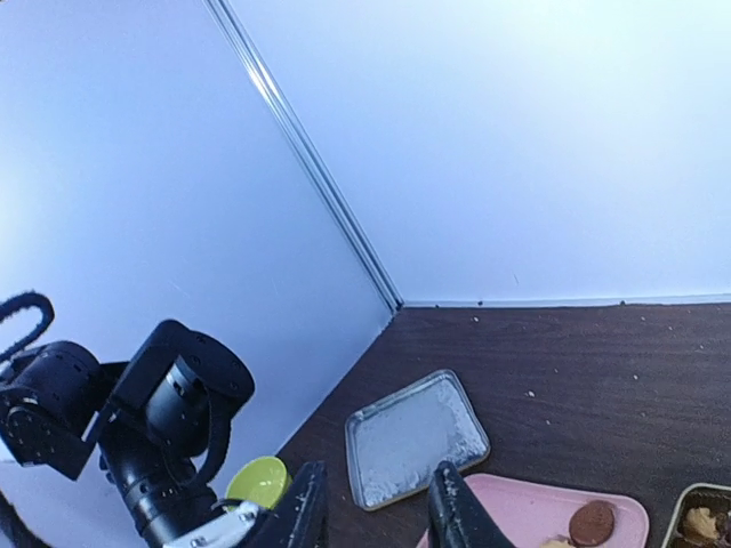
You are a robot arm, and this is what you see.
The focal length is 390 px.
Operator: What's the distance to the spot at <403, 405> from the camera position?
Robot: Approx. 55.9 cm
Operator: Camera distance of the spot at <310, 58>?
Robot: Approx. 60.9 cm
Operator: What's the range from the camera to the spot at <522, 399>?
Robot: Approx. 45.9 cm
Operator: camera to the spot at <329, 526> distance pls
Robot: Approx. 42.0 cm
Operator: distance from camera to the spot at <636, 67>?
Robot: Approx. 33.0 cm
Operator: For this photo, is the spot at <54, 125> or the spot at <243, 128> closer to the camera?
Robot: The spot at <54, 125>
